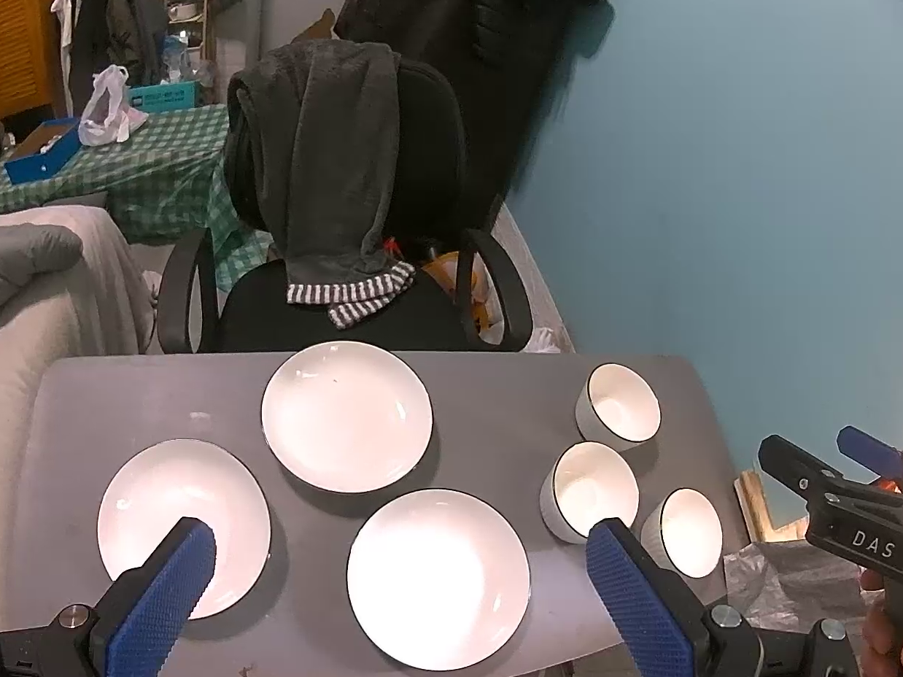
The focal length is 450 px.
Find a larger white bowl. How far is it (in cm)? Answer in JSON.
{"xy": [346, 410], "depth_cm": 46.4}
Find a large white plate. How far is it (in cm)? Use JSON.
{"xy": [439, 575], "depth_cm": 39.2}
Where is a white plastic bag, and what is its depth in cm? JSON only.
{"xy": [107, 117], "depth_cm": 115.6}
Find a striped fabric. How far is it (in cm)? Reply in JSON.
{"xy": [354, 301], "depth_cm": 82.9}
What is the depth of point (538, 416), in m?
0.519
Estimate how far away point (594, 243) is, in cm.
84.9
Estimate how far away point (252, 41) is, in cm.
169.6
